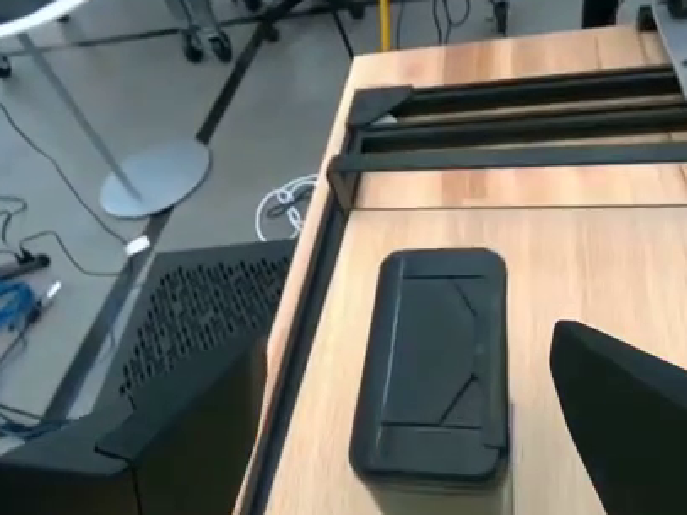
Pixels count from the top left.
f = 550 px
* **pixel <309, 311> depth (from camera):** 0.42 meters
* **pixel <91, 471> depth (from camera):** 0.05 meters
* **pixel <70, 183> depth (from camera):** 2.03 meters
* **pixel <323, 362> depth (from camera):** 0.22 meters
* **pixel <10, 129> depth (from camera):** 2.42 meters
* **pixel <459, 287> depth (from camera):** 0.12 meters
